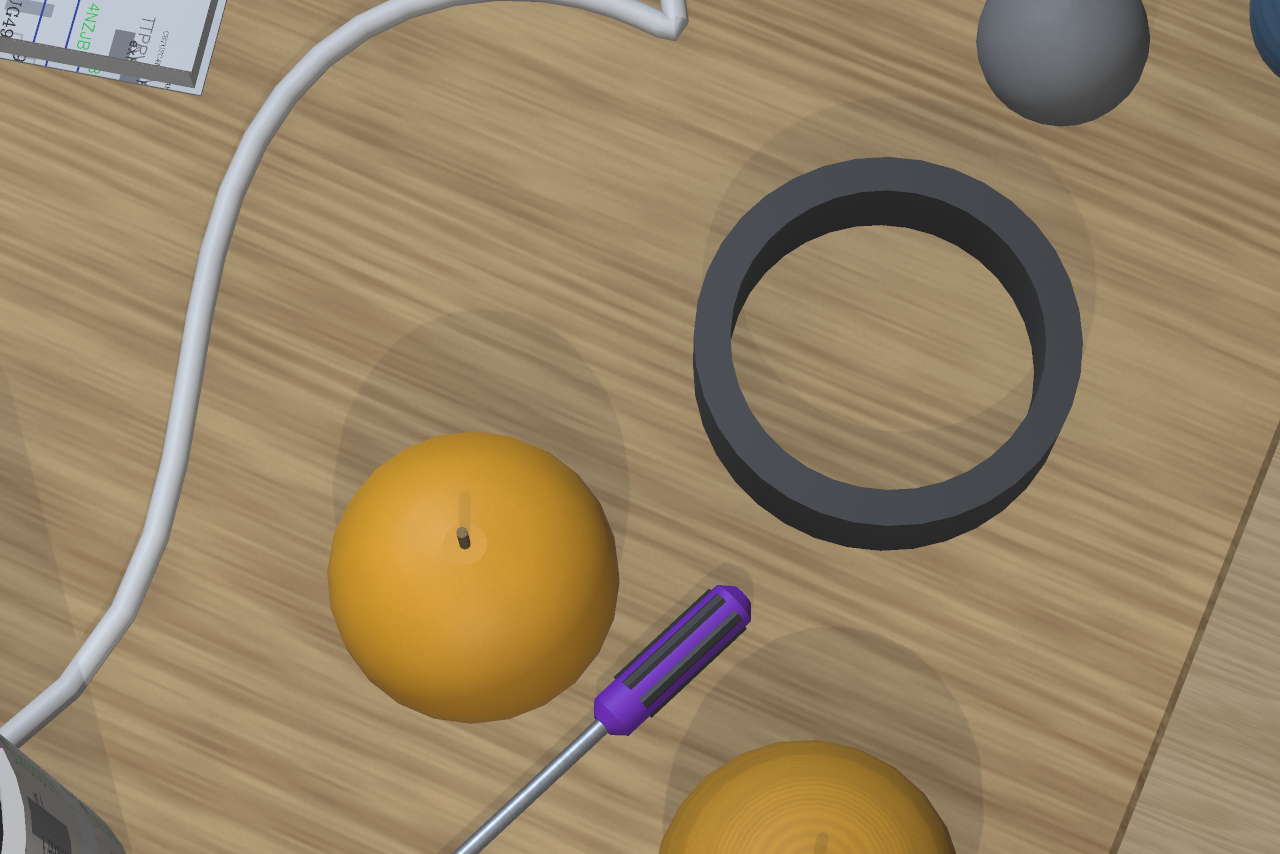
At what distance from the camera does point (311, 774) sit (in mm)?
683

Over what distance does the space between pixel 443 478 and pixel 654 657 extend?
7.3 cm

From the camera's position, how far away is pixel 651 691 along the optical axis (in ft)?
2.217

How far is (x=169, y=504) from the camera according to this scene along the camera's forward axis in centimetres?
69.6

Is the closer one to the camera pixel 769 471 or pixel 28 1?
pixel 769 471

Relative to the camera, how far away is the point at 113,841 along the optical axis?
2.161 feet

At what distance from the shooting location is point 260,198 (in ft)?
2.380

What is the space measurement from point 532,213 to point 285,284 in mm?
65

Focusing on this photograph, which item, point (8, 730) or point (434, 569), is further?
point (8, 730)

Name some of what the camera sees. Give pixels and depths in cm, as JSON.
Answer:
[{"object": "screwdriver", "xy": [638, 692], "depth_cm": 67.5}]

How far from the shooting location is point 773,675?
68.9 cm

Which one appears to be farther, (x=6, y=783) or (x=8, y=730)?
(x=8, y=730)

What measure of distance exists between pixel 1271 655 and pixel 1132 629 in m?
0.764

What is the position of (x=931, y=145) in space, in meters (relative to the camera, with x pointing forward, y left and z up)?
(0.728, -0.074, 0.072)

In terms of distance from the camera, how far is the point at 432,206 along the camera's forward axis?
72.4 cm

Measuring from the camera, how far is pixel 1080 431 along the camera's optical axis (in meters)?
0.706

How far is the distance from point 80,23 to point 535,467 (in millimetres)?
178

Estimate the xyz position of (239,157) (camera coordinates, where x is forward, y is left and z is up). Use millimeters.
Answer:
(722, 101, 68)
